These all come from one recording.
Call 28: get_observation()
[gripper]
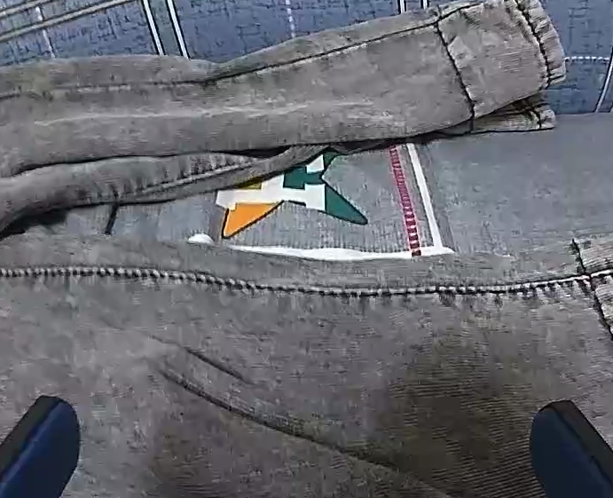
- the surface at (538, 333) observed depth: 18 cm
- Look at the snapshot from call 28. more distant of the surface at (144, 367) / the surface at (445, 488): the surface at (144, 367)
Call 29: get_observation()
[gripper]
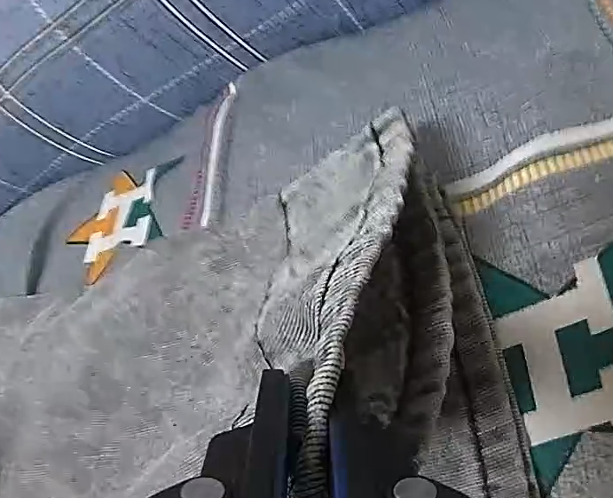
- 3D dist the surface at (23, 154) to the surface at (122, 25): 15 cm
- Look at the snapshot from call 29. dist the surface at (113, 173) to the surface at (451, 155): 25 cm
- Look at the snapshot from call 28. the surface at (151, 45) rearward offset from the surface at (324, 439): 18 cm
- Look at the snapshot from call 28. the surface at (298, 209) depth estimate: 24 cm
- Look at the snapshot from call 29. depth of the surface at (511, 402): 16 cm
